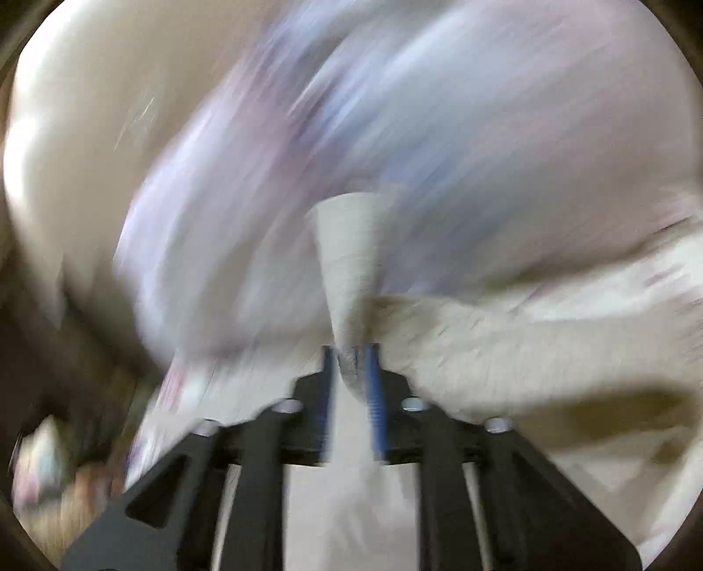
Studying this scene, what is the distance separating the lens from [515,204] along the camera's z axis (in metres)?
0.210

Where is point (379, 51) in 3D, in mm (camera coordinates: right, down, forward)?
(19, -215, 202)

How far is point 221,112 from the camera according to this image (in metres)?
0.273

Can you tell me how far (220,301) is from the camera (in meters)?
0.339

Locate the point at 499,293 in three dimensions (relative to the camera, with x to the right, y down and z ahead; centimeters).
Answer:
(13.0, -0.8, 26.6)

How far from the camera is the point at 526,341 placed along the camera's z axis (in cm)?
21.9

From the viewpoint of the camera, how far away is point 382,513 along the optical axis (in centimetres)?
17.8

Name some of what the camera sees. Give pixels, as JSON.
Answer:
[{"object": "beige garment", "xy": [353, 268]}]

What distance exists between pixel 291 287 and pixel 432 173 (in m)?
0.188

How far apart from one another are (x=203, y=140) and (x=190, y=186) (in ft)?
0.181

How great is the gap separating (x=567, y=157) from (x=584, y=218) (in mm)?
49

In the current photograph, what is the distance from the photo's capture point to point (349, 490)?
0.664 ft

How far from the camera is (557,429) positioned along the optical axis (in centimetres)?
15.5

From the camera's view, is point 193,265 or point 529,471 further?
point 193,265

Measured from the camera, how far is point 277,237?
1.017ft

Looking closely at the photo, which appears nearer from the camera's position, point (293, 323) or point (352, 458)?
point (352, 458)

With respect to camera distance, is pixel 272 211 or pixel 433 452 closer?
pixel 433 452

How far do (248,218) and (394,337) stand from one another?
19.3 centimetres
